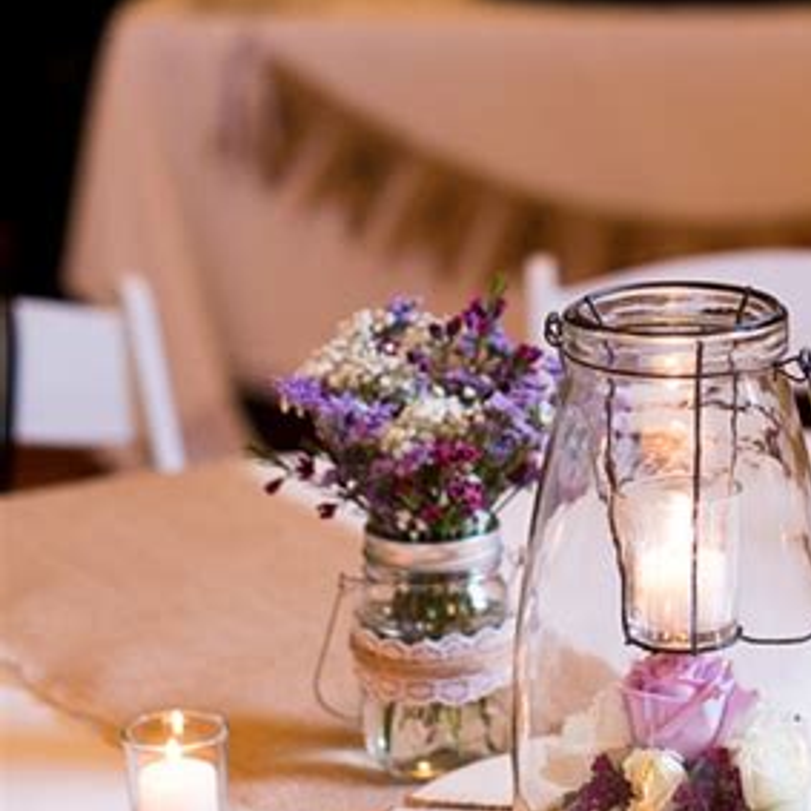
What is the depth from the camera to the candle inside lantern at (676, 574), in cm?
126.3
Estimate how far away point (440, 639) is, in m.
1.49
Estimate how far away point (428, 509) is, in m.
1.48
